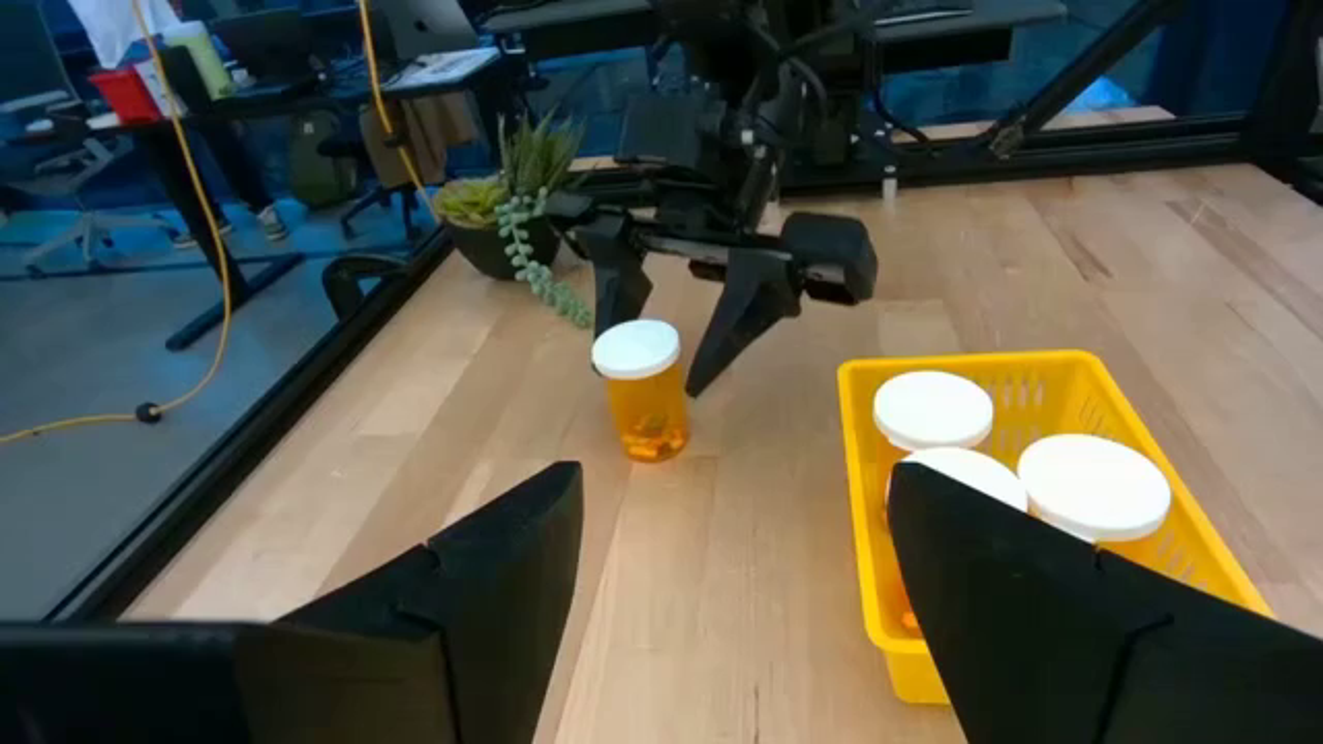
Measured along its longest side, the translucent orange pill bottle at (635, 350) is about 7.7 cm.
The camera is separated from the translucent orange pill bottle at (635, 350) by 34.6 cm.
In reality, the translucent orange pill bottle at (635, 350) is 3.8 cm wide.
